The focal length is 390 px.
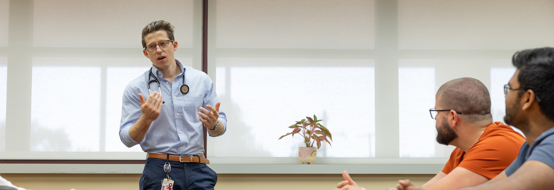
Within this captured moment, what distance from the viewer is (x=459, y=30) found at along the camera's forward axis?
3318 millimetres

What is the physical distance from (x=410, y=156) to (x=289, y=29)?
145cm

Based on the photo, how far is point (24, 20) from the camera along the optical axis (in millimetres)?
3180

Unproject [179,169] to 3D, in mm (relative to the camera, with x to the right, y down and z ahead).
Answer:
(-508, 391, 2047)

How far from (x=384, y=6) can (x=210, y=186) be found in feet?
7.09

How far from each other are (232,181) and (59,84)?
1.60 m

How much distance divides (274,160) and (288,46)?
95cm

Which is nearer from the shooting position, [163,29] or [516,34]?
[163,29]

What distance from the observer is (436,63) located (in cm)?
330

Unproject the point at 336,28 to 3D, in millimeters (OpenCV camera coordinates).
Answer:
(504, -562, 3299)

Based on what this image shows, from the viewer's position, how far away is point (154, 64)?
2.21 meters

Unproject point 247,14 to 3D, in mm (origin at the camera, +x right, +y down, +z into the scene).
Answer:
(-248, -676, 3271)

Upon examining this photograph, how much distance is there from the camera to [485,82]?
3.28 metres

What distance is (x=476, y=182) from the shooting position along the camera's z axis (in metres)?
1.50

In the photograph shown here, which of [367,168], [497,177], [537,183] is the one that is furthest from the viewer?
[367,168]

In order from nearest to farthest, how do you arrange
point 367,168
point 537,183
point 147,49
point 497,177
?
point 537,183, point 497,177, point 147,49, point 367,168

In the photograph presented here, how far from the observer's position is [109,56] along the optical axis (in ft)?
10.5

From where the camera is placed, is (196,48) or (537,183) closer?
(537,183)

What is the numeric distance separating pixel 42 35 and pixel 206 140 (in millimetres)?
1589

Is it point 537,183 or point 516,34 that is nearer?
point 537,183

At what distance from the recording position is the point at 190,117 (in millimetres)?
2158

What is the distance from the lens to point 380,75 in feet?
10.8

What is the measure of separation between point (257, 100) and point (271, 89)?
0.48ft
